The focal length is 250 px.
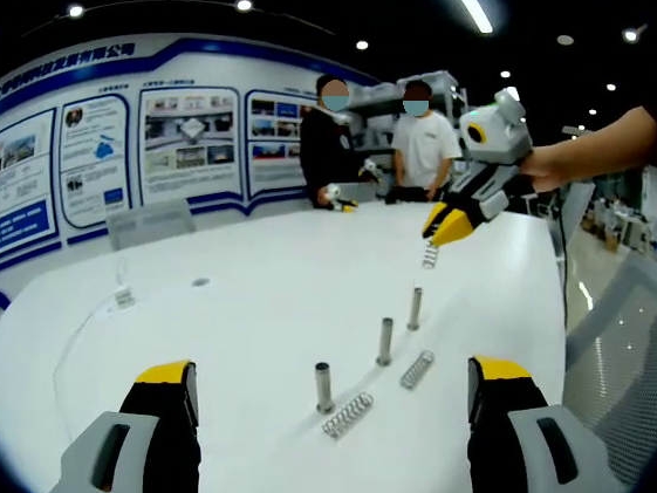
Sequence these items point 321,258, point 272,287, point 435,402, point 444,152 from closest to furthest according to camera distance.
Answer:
point 435,402
point 272,287
point 321,258
point 444,152

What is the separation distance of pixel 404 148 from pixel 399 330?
1.609 m

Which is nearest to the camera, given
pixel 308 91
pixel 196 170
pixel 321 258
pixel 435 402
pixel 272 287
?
pixel 435 402

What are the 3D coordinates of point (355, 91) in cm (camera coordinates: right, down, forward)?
(36.4, -209.0, 288.0)

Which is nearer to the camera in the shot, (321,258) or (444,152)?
(321,258)

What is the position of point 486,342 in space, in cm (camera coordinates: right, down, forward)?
(20.4, 12.4, 25.6)

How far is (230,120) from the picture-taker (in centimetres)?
193.7

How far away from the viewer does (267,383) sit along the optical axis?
22.4 centimetres

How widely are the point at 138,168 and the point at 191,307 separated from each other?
1872mm

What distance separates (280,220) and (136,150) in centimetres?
152.3

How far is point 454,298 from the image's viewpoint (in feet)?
1.232

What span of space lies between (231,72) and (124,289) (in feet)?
7.631

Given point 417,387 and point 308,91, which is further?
point 308,91

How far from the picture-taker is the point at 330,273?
50.0cm

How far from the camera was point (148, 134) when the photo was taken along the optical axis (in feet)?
4.832

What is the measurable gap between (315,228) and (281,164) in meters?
1.756

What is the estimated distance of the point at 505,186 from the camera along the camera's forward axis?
0.207 m

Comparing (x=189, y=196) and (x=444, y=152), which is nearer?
(x=444, y=152)

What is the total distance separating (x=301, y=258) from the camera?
59.9 cm

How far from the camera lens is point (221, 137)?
1.935 m

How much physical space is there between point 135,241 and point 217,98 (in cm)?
166.2

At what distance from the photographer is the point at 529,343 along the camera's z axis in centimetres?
22.9

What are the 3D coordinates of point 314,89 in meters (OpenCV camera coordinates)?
(-0.161, -1.806, 2.448)
